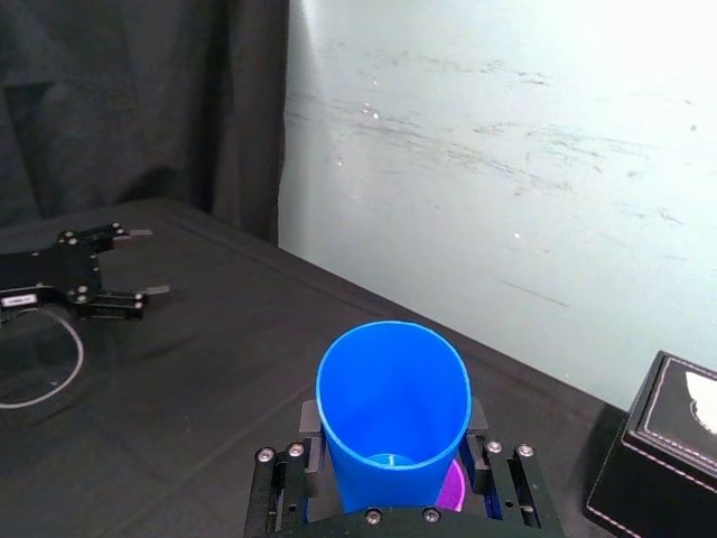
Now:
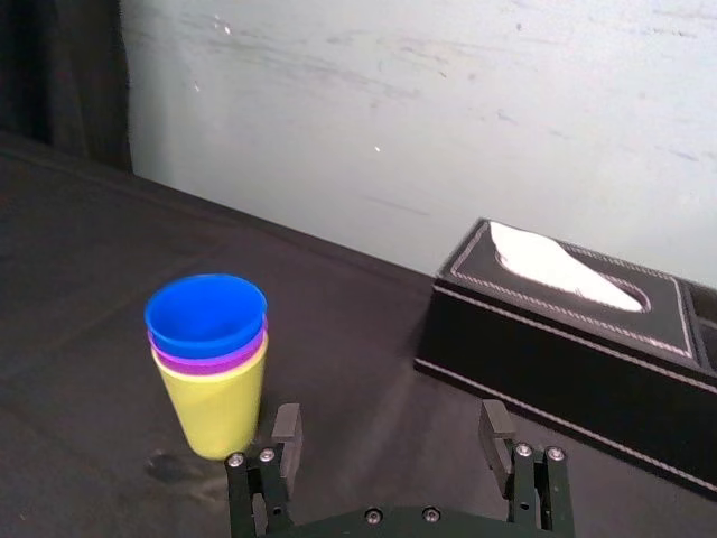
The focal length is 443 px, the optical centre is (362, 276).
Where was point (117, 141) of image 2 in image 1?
[266, 211]
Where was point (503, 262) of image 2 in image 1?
[700, 418]
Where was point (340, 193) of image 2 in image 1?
[471, 273]
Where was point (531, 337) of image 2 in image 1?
out of view
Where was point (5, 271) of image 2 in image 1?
[190, 352]
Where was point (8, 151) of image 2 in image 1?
[185, 224]
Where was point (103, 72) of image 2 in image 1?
[263, 152]
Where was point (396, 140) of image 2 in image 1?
[538, 229]
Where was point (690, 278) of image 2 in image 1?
out of view
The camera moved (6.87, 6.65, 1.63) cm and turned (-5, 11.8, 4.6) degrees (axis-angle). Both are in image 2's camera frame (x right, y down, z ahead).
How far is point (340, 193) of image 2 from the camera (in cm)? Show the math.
Match in image 1: (471, 273)
Lens distortion: small
Corrected for the turn = (471, 273) rotated by (5, -11.8, -4.6) degrees = (376, 230)
Parallax in y = 230 − 193 = 37 px
Pixels from centre = 230 − 276 = -46 px
Depth = (focal length × move down − pixels from centre × move ahead) / parallax = (443 × 6.65 − (-46) × 1.63) / 37 = (2945.95 − (-74.98)) / 37 = 3020.93 / 37 = 81.6 cm
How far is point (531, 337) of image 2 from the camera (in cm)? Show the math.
Match in image 1: out of view, so can't triangulate
Depth by eye ≈ 30.6 cm
